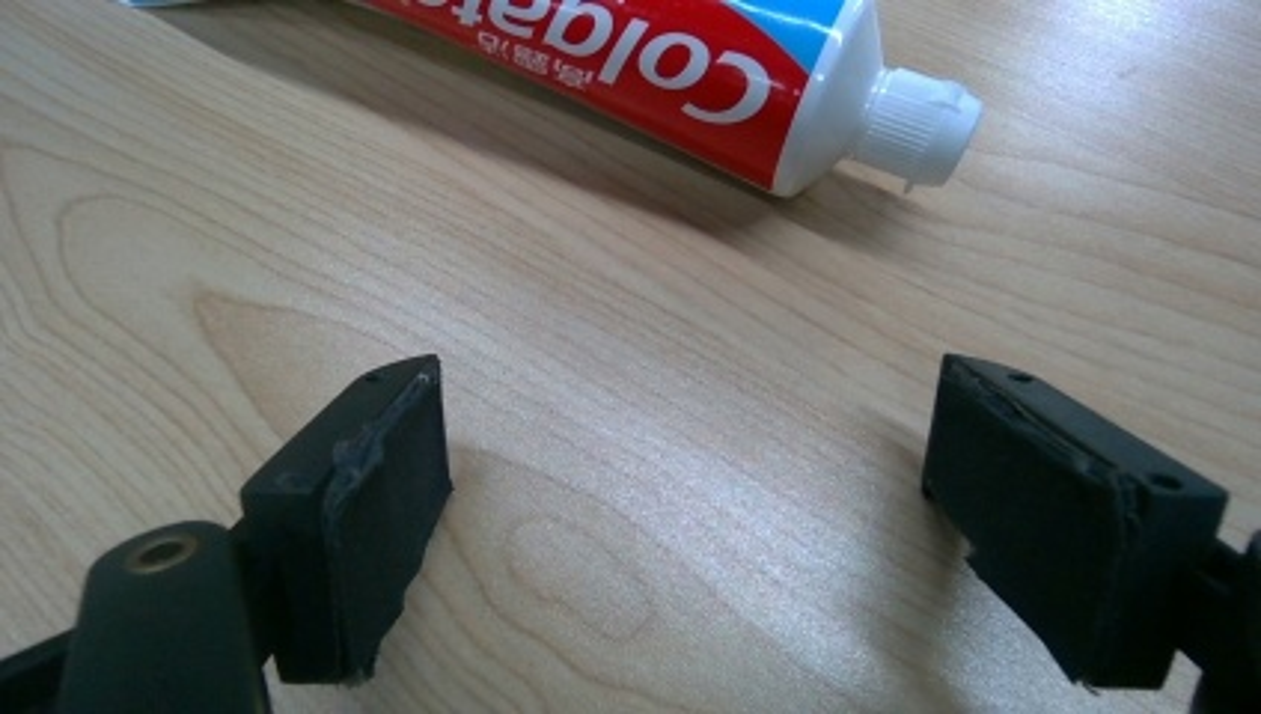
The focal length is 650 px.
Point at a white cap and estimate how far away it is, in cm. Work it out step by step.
Pixel: (920, 111)
Opposite edges: (870, 106), (966, 147)
Span in pixels = √((966 - 870)² + (147 - 106)²) = 104 px
Real span ≈ 1.8 cm
Distance = focal length · real span / span in pixels = 650 · 1.8 / 104 = 11.2 cm
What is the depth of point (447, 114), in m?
0.147
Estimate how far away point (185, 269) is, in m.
0.127
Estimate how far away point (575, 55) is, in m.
0.118
